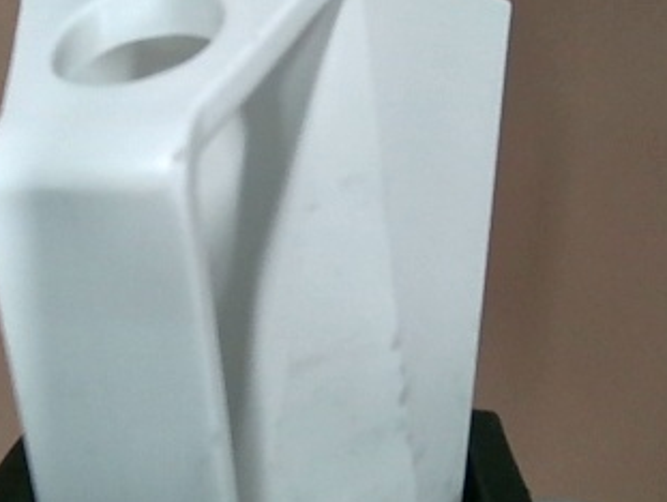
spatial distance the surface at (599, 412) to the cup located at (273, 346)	44.1 cm
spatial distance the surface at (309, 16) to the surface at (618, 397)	46.4 cm
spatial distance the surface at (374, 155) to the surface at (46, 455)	5.6 cm
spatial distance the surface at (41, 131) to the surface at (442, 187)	6.4 cm
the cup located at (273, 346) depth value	11.4 cm
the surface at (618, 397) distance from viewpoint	51.5 cm
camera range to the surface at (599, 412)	51.4 cm
